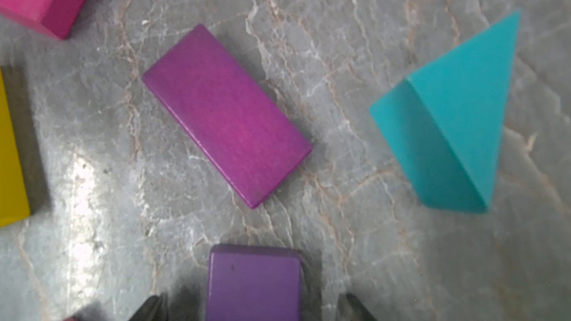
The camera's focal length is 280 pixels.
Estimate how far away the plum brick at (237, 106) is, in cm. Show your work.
Real size ≈ 2.8 cm
Opposite edges: (196, 143), (260, 87)
Apparent size = √((260 − 196)² + (143 − 87)²) = 85 px
Depth = focal length × real size ÷ apparent size = 280 × 2.8 ÷ 85 = 9.2 cm
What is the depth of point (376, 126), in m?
0.11
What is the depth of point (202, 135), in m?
0.09
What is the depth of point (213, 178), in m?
0.11
